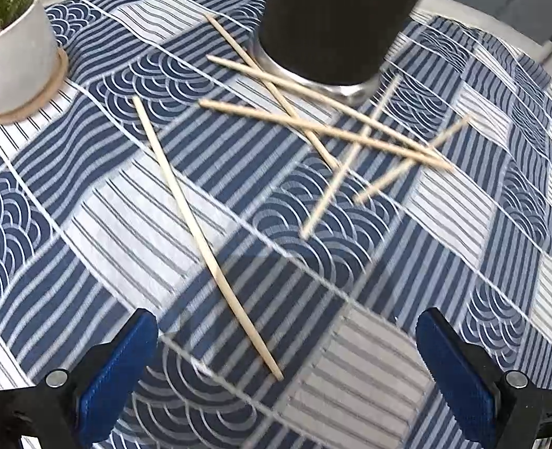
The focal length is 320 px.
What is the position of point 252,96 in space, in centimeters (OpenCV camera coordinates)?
(-1.7, -9.0, 21.6)

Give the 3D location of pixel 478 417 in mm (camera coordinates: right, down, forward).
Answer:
(53, 51, 61)

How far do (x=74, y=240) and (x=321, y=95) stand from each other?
19.5 cm

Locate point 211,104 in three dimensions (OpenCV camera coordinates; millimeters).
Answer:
(-44, -80, 203)

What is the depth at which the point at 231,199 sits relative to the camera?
0.182 metres

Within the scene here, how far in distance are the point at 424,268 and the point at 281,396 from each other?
11.9cm

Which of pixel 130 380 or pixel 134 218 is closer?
pixel 130 380

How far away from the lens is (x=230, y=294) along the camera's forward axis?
162 mm

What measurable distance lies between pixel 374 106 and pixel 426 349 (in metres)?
0.199

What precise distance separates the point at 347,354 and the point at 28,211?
20.2 centimetres

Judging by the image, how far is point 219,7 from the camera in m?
0.255

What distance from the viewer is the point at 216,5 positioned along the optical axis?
0.841 ft

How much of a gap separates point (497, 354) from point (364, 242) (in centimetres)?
13.4

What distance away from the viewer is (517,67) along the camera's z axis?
0.367 metres

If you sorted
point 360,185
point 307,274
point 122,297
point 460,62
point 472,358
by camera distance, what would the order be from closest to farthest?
point 472,358, point 122,297, point 307,274, point 360,185, point 460,62

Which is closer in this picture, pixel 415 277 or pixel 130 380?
pixel 130 380

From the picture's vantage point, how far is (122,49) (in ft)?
0.697

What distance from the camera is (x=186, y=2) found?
0.250 m

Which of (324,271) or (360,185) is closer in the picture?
(324,271)

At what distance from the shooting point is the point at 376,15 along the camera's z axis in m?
0.168

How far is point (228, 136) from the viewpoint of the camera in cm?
19.9

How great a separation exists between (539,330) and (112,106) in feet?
1.232

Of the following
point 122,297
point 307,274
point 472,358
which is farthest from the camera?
point 307,274
